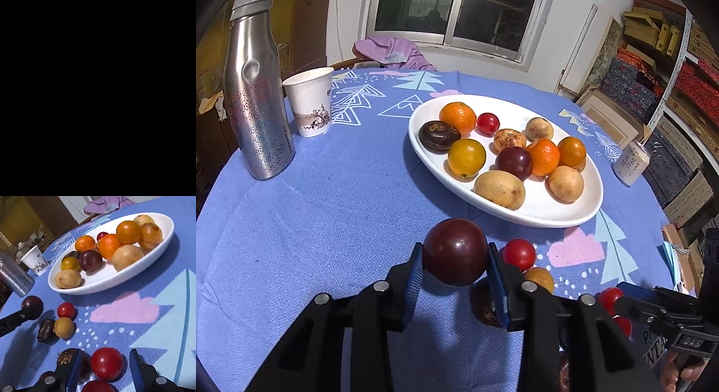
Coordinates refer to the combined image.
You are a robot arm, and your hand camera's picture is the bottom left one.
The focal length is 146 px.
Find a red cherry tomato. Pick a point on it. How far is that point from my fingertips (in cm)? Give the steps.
Where the fingertips would meet: at (107, 356), depth ~ 12.9 cm
Red cherry tomato: at (107, 367), depth ~ 11.7 cm
Ahead = object depth - fingertip depth = 11.7 - 12.9 = -1.2 cm
Right of the fingertips ~ 0.0 cm
Down from the fingertips ~ 0.6 cm
Distance = sqrt(ahead**2 + right**2 + down**2) = sqrt((-1.2)**2 + 0.0**2 + 0.6**2) = 1.3 cm
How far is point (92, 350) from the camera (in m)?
0.164
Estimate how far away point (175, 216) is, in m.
0.257
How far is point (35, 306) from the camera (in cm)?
19.5
